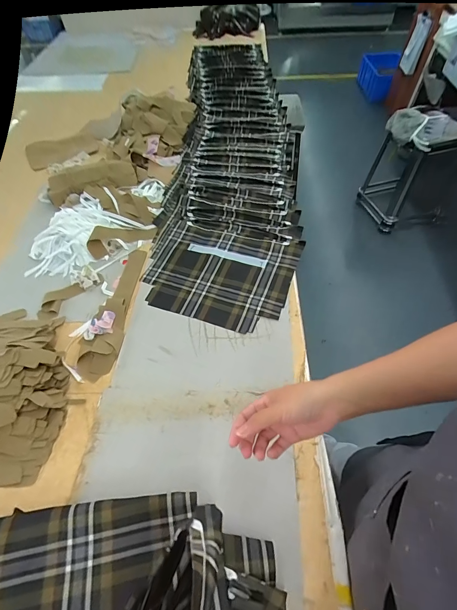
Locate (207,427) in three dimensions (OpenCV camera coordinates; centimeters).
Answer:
(-3.9, 22.2, 56.8)

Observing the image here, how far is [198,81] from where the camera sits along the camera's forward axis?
1.336 meters

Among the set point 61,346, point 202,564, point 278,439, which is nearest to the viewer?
point 202,564

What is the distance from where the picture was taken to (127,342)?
667 mm

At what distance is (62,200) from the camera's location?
90.6cm

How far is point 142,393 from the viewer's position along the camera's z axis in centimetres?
61.1

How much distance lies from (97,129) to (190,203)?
59.0cm

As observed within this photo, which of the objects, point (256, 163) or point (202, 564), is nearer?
point (202, 564)

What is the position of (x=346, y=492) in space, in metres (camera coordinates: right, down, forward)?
(0.226, 0.361, 0.601)

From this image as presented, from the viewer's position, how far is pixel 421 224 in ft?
5.426

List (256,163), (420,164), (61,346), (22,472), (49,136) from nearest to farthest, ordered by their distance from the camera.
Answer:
(22,472)
(61,346)
(256,163)
(49,136)
(420,164)

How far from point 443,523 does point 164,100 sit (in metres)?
1.242

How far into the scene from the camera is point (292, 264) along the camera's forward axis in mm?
761

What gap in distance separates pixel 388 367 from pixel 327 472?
28.2 centimetres

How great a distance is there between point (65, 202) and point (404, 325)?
1.875 m

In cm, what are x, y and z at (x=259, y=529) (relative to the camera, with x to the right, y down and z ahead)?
(4.7, 34.3, 47.7)

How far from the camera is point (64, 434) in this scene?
1.859 feet

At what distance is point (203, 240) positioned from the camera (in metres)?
0.828

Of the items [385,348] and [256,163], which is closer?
[256,163]

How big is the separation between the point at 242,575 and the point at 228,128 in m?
1.208

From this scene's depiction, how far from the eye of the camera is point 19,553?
0.417 meters

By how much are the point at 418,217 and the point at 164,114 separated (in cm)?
133.8

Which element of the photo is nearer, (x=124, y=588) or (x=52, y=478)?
(x=124, y=588)
